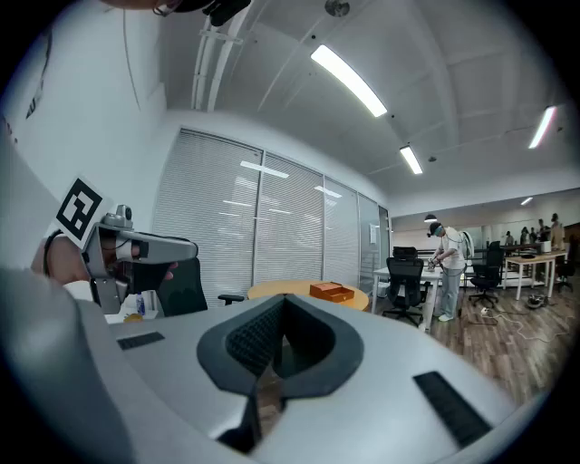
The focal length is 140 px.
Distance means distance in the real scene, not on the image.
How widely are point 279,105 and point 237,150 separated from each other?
1.28 metres

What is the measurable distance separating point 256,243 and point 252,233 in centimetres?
12.7

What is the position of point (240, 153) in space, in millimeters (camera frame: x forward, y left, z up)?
(1546, 607, 938)

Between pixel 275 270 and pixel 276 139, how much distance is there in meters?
1.87

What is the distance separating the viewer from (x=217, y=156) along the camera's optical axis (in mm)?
1388

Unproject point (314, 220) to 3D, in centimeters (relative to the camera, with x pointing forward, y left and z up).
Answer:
(207.4, -38.3, 11.7)

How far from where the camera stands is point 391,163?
3.12 meters

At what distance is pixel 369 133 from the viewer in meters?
2.38

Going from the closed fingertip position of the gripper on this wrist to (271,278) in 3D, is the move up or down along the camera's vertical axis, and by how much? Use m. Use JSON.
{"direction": "down", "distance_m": 0.568}

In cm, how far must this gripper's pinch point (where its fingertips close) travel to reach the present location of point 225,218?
148.3

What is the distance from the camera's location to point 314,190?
214.4 cm

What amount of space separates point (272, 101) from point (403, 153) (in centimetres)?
253.0

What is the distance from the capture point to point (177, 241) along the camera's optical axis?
146mm

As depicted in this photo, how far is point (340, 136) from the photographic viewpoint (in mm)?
2600

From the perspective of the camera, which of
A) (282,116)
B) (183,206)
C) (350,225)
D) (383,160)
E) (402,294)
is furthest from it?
(383,160)

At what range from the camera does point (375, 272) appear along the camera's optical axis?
6.591 ft

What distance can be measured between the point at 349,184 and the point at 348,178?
125 millimetres

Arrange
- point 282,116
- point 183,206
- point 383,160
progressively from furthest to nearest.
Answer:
point 383,160
point 282,116
point 183,206

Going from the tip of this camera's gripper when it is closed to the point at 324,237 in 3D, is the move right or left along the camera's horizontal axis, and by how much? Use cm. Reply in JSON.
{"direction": "right", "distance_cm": 58.5}

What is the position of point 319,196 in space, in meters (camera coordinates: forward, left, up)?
(2.187, -0.500, 0.528)

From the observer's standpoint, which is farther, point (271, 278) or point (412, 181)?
point (412, 181)

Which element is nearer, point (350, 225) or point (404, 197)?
point (350, 225)

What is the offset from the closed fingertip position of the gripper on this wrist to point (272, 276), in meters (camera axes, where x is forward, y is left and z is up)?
(1.525, 0.199, -0.548)

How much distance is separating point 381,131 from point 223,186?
3.25 meters

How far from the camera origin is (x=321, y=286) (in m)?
1.06

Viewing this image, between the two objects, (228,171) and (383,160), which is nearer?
(228,171)

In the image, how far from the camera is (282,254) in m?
1.74
